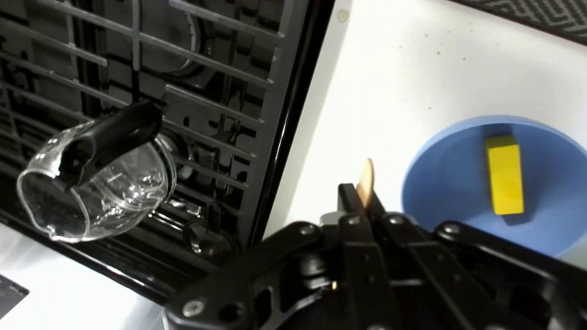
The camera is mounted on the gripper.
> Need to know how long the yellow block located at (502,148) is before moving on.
Looks like 8.5 centimeters.
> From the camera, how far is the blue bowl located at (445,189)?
40.1 centimeters.
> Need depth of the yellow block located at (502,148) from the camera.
Estimated at 34.1 centimeters.
